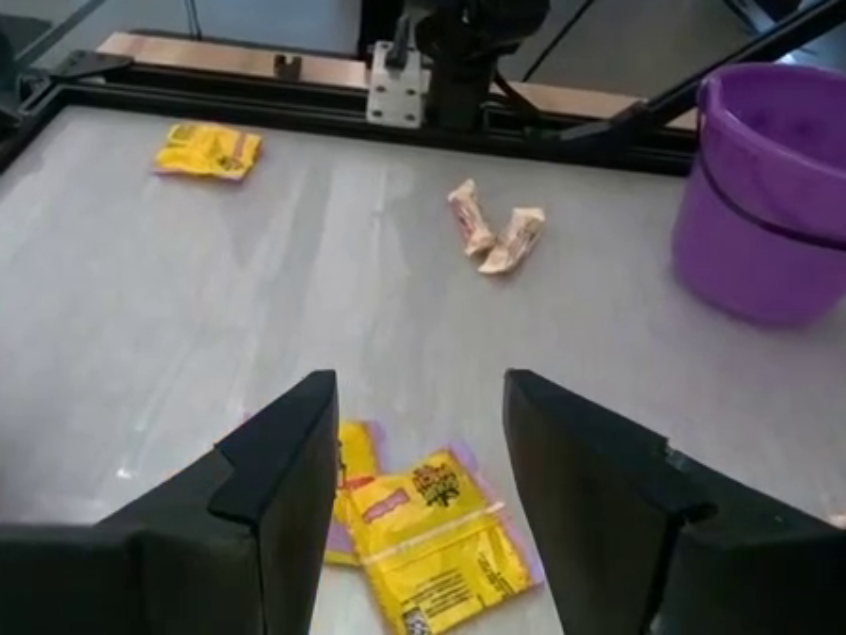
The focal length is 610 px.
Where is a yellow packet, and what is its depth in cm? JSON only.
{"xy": [206, 147], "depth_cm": 51.0}
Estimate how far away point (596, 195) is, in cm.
53.4
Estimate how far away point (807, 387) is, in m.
0.39
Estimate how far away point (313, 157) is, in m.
0.54
